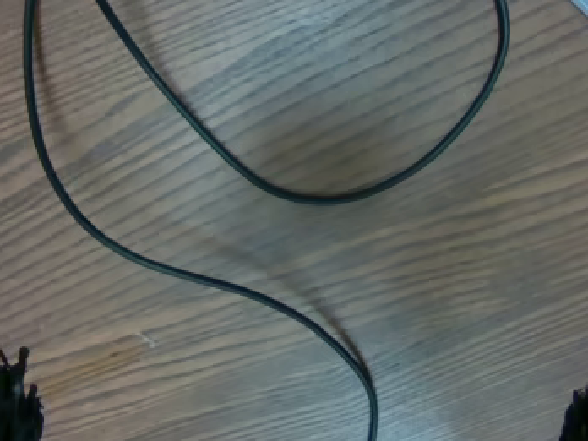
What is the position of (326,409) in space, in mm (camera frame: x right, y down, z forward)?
(21, 116, 339)

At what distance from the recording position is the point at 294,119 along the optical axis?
30.3 centimetres

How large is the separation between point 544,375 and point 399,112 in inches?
7.17

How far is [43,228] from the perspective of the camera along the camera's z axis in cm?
32.4

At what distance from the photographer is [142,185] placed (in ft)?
1.036

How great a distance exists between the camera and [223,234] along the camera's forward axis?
319mm

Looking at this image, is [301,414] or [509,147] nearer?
[509,147]

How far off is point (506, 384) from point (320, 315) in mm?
121

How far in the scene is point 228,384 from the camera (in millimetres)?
339

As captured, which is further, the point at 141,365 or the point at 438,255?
the point at 141,365

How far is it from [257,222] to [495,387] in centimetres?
17.6

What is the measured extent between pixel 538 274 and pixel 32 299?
0.299m

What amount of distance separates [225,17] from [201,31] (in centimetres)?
1.5

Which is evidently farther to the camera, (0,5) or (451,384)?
(451,384)

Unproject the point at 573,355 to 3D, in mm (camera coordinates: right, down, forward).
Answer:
(168, 81, 324)

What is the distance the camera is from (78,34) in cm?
30.0

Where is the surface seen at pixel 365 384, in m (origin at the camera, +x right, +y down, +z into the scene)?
(0.044, 0.099, 0.333)

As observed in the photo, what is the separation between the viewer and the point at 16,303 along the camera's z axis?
0.334m

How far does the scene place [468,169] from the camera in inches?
11.97

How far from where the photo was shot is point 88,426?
0.349 meters

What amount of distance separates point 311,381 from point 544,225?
165 millimetres
